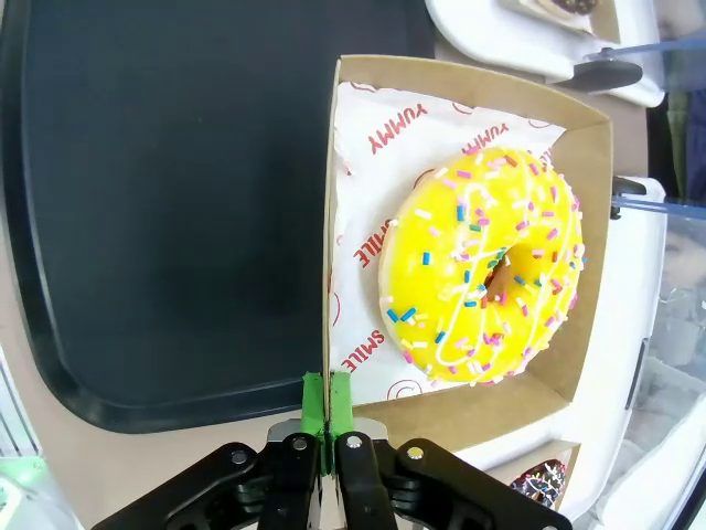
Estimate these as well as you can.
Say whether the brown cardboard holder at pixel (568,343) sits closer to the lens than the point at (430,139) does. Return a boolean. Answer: False
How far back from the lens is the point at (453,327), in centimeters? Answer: Looks like 12.7 centimeters.
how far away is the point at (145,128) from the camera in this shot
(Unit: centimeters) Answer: Somewhere near 19.1 centimeters.
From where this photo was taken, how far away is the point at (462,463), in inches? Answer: Around 3.8 inches.
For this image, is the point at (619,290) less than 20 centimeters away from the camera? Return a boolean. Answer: False
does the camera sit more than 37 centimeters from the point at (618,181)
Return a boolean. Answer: False
